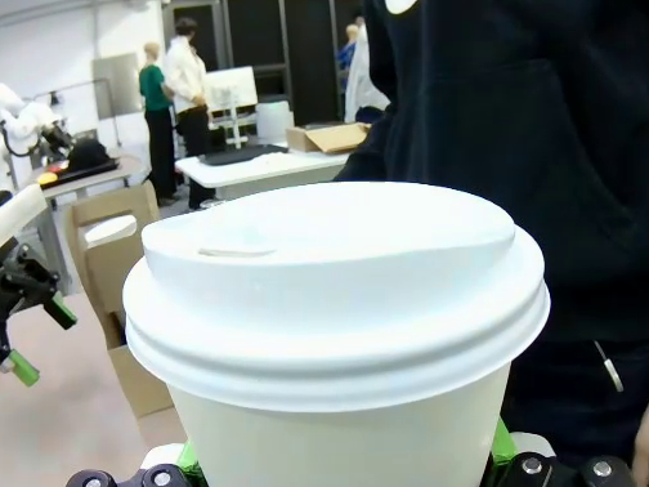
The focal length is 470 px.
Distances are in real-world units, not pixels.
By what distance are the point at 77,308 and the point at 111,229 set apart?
1.028 ft

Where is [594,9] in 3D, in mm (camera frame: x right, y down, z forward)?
(177, -159, 249)

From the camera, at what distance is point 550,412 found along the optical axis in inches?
13.78

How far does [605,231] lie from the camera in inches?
11.08

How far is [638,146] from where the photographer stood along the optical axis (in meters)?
0.26

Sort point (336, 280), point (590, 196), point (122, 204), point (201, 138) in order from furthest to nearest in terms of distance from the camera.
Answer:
point (201, 138)
point (122, 204)
point (590, 196)
point (336, 280)

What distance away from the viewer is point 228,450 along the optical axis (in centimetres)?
7.8

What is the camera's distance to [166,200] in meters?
4.40

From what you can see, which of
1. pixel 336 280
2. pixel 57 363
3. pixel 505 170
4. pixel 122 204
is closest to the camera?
pixel 336 280

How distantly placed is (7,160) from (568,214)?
9.502 feet

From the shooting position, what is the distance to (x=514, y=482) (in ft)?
0.28

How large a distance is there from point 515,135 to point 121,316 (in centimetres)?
48.0

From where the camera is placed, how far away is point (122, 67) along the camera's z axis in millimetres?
5487

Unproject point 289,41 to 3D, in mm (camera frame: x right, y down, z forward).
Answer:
(-496, -2837, 6188)

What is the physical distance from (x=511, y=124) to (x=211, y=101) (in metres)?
4.72

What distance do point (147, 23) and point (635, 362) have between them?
6.53m

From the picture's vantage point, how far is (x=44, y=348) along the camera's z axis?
0.60 m

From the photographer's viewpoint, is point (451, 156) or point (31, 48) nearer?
point (451, 156)

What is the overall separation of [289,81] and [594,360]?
6.54 meters

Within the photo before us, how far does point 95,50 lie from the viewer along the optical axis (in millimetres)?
5230

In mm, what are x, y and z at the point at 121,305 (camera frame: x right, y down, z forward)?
(-239, 70, 514)

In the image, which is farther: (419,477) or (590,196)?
(590,196)

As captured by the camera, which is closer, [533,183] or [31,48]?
[533,183]
